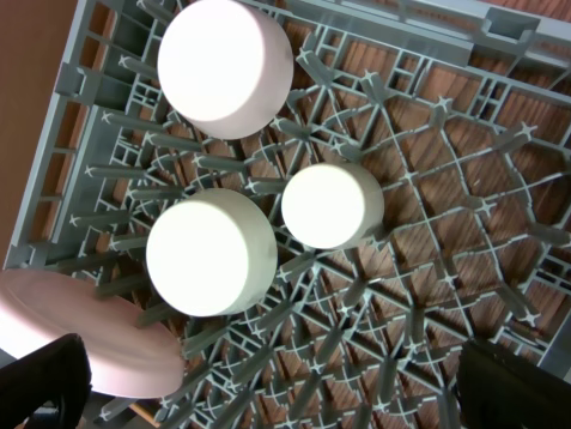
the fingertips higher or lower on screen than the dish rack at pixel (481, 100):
lower
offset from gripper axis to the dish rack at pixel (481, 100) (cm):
right by 17.3; up by 2.4
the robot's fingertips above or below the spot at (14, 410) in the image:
above
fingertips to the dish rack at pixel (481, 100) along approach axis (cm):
26.2
